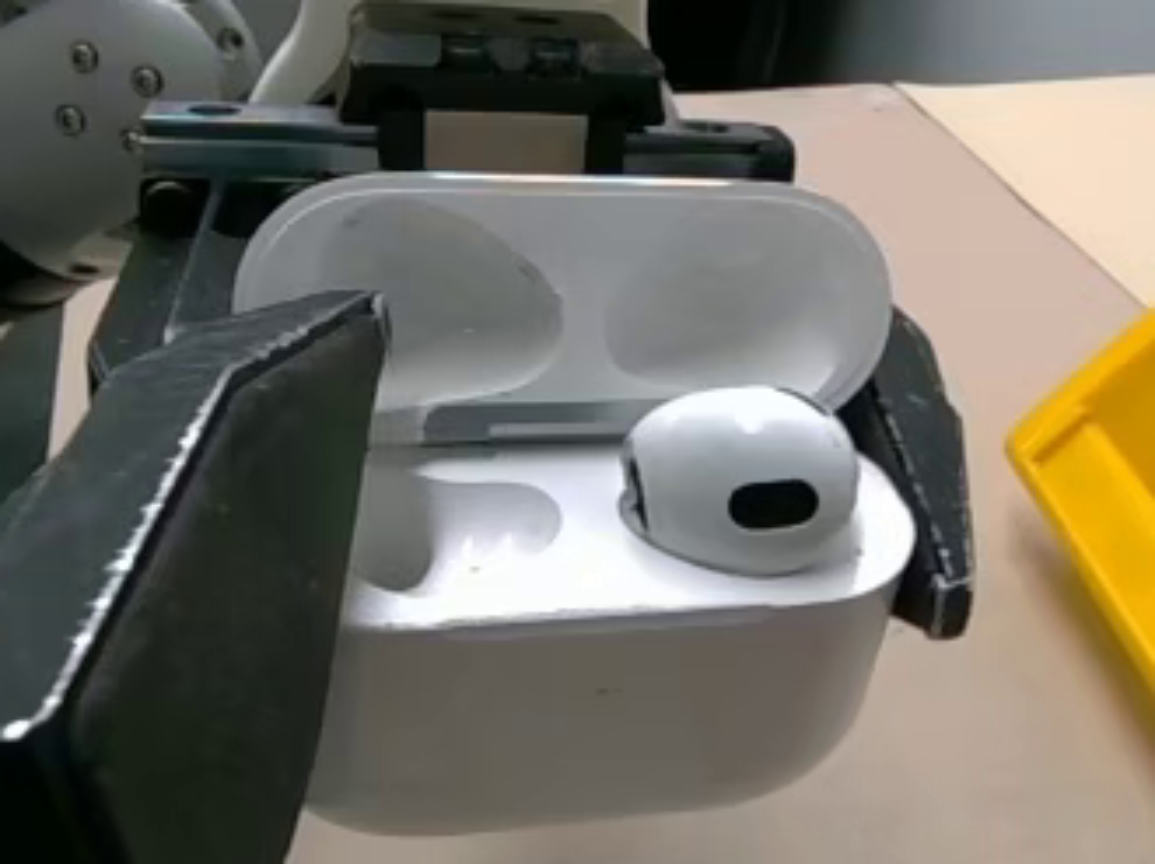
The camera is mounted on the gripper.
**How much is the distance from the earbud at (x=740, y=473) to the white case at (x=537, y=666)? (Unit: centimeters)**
2.1 cm

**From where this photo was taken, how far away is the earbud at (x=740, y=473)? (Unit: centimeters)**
10.6 cm

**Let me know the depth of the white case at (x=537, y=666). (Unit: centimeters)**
10.6 cm

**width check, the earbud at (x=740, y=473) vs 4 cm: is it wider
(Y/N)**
N

